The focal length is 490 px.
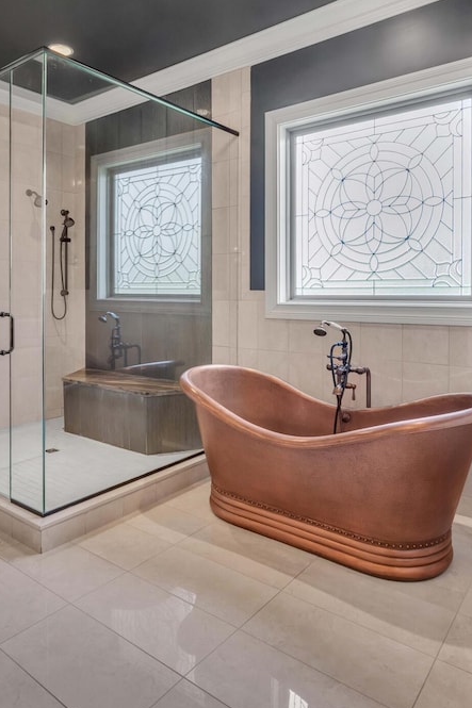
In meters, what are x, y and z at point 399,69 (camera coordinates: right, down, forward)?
(0.88, -1.54, 2.55)

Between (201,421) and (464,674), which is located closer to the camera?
(464,674)

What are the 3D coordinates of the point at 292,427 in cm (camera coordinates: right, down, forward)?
(31, 39, 277)

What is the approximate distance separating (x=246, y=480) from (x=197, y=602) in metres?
0.61

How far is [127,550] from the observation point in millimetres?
2193

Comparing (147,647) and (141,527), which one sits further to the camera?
(141,527)

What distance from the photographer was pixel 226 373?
281 centimetres

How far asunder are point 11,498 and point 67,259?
1290 millimetres

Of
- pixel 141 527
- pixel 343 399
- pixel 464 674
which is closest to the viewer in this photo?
pixel 464 674

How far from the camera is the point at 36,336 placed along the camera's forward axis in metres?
2.41

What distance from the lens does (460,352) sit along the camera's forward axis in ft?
8.29

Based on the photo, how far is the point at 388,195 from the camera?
275cm

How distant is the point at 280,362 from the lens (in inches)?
123

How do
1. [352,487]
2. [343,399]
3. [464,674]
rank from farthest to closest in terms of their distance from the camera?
[343,399], [352,487], [464,674]

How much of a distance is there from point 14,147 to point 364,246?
204 centimetres

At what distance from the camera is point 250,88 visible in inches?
121

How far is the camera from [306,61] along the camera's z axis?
2838mm

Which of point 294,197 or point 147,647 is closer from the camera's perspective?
point 147,647

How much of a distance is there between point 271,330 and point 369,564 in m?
1.48

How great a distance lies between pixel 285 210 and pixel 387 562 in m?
2.02

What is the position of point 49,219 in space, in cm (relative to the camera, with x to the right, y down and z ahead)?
(-101, -73, 254)

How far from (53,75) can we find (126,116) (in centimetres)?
79

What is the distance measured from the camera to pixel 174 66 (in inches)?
131
